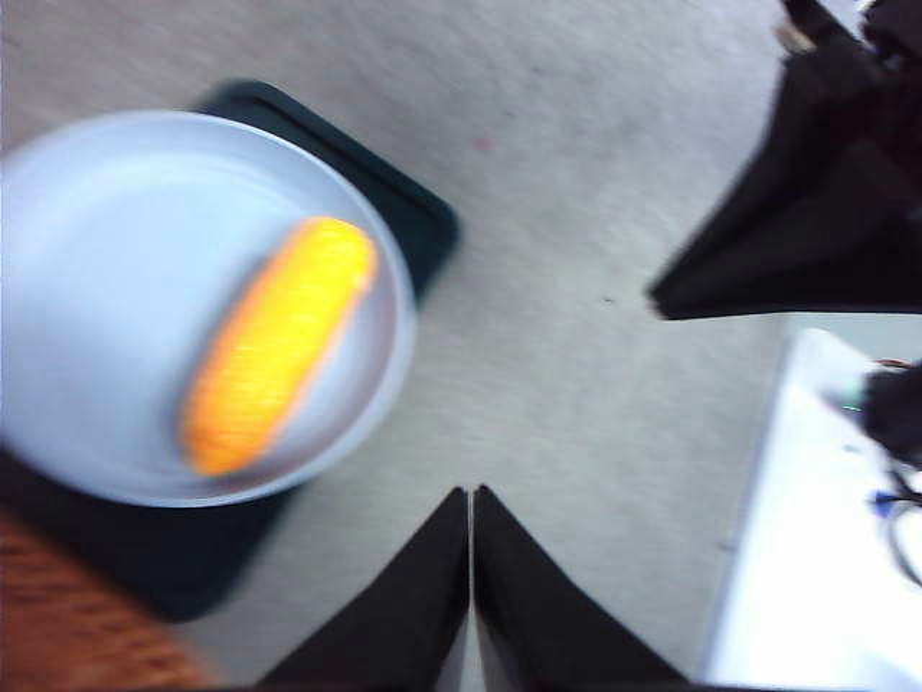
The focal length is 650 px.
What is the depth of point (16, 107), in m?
0.353
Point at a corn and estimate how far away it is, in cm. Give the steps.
Pixel: (280, 343)
Edge pixels: (192, 468), (351, 226)
Span in the image = sqrt((351 - 192)**2 + (468 - 226)**2) = 290 px
Real span ~ 13.7 cm
Depth = focal length * real span / span in the image = 650 * 13.7 / 290 = 30.7 cm
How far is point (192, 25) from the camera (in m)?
0.409
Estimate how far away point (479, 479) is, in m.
0.354
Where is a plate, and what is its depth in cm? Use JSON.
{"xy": [101, 231], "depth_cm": 33.4}
